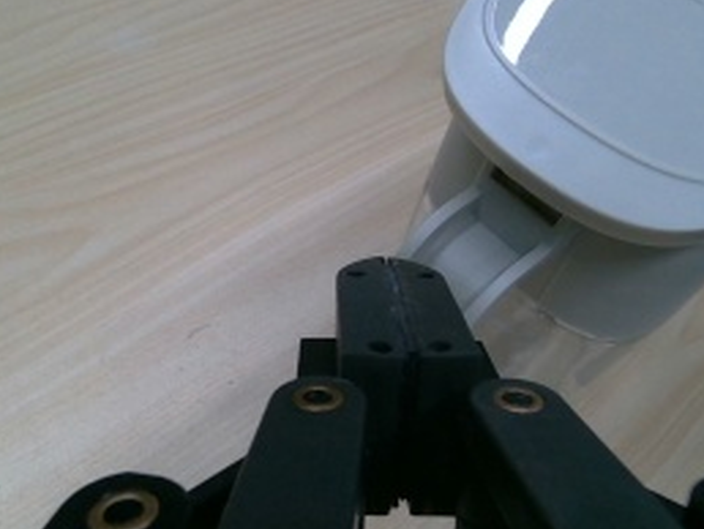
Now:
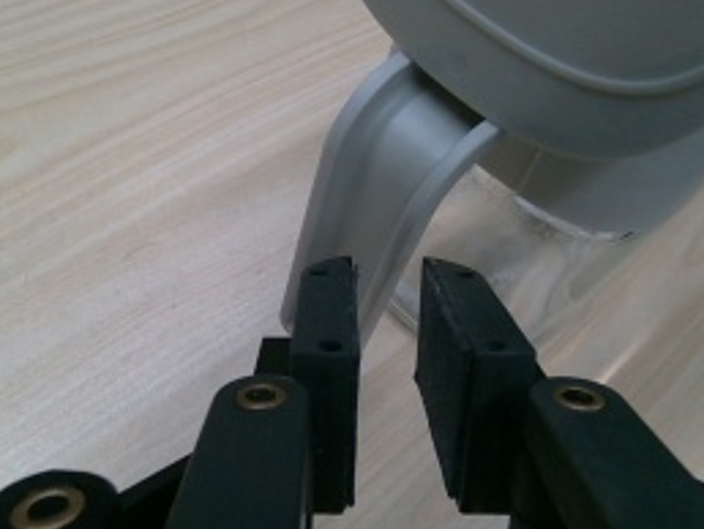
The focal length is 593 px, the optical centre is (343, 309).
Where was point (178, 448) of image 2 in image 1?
hidden
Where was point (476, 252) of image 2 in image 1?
[494, 331]
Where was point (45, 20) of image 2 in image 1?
[112, 119]
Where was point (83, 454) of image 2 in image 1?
hidden
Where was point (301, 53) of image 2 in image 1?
[335, 147]
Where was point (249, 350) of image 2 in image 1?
hidden
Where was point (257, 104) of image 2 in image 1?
[298, 195]
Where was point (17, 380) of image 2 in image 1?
[99, 449]
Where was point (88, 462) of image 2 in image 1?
hidden
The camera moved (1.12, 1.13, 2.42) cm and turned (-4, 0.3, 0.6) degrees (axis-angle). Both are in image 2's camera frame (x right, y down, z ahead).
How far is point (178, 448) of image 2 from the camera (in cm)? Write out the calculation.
In image 1: hidden, so can't triangulate
Estimated depth ≈ 14.8 cm
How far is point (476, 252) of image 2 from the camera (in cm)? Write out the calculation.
In image 1: (494, 331)
Lens distortion: small
Without the rotation = (494, 331) rotated by (4, -0.3, -0.6) degrees = (491, 288)
Parallax in y = 288 - 252 = 36 px
Pixels from centre = 288 - 309 = -21 px
Depth = (focal length * move down - pixels from centre * move ahead) / parallax = (593 * 1.13 - (-21) * 2.42) / 36 = (670.09 - (-50.82)) / 36 = 720.91 / 36 = 20.0 cm
